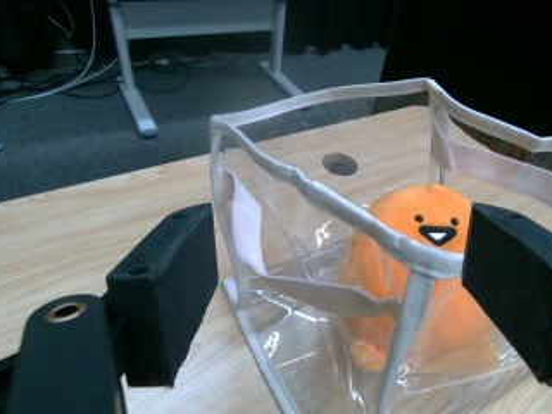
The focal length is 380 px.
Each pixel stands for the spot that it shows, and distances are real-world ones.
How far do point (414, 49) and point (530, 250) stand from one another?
4.915 ft

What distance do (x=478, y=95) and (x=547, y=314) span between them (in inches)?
56.65

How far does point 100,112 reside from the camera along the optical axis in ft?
5.30

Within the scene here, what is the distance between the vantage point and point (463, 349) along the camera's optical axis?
0.833 ft

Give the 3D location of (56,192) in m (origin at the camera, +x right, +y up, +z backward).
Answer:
(-0.237, 0.016, -0.422)

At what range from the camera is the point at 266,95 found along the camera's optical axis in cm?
185.7

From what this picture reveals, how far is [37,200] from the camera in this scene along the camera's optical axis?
0.41 m

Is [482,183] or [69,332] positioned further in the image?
[482,183]

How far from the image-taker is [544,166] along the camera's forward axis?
278 millimetres

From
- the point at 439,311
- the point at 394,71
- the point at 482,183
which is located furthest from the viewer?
the point at 394,71

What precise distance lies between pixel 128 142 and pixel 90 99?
37.0cm

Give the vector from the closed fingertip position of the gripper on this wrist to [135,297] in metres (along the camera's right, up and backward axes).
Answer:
(-0.043, -0.009, 0.043)

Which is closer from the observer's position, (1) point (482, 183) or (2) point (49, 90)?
(1) point (482, 183)

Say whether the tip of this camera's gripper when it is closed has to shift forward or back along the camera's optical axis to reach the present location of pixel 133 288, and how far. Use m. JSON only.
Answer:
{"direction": "back", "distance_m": 0.044}

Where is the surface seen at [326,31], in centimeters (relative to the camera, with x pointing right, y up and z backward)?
(30.5, 103.6, -219.3)

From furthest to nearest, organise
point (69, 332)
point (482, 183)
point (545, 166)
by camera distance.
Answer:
point (482, 183) → point (545, 166) → point (69, 332)

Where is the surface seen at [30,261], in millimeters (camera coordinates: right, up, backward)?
(-224, -50, -359)

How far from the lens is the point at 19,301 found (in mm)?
331

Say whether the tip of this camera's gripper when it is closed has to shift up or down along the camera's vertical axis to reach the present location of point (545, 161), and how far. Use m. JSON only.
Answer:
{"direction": "up", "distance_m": 0.043}

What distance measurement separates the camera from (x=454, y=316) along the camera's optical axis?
0.25 meters

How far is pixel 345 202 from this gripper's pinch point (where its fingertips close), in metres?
0.06

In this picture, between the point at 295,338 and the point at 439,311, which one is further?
the point at 295,338

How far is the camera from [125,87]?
1.72 m

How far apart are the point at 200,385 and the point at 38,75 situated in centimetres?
190.0

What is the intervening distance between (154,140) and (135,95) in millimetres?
293

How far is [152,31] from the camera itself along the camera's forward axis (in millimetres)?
1617

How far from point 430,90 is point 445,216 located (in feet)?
0.31
